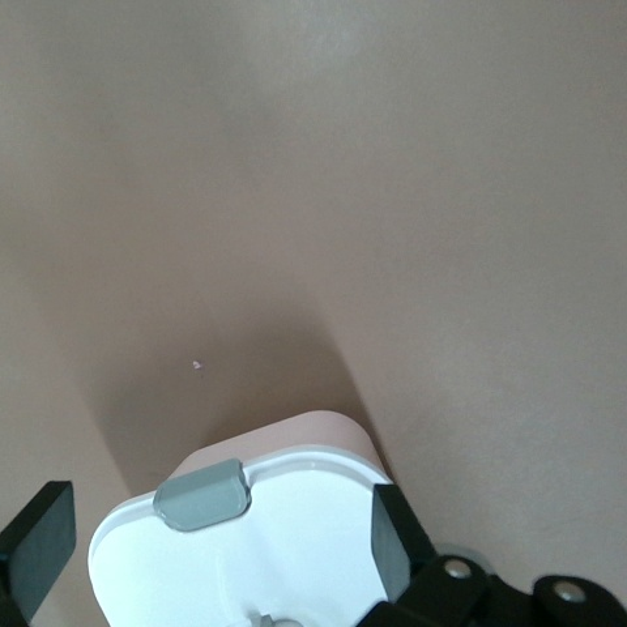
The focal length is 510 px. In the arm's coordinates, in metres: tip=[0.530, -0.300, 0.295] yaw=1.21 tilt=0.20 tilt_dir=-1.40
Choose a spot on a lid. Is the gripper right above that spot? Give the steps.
Lid: at (293, 558)
Spot straight below the gripper: (301, 325)
Offset right in the image ≈ 0.008 m
Offset up in the image ≈ -0.122 m
Image right, in the arm's axes = (cos(yaw), sin(yaw)) = (cos(1.21), sin(1.21)) = (0.353, 0.936)
Image up, in the arm's axes = (-sin(yaw), cos(yaw)) = (-0.936, 0.353)
Move = offset right * image right + offset up * image up = 0.008 * (0.353, 0.936) + (-0.122) * (-0.936, 0.353) = (0.117, -0.036) m
Goal = tip + move = (0.530, -0.300) + (0.117, -0.036) = (0.647, -0.336) m
Length of the move = sqrt(0.117^2 + (-0.036)^2) = 0.122 m
Lined up (within 0.02 m)? 0.122 >= 0.02, so no
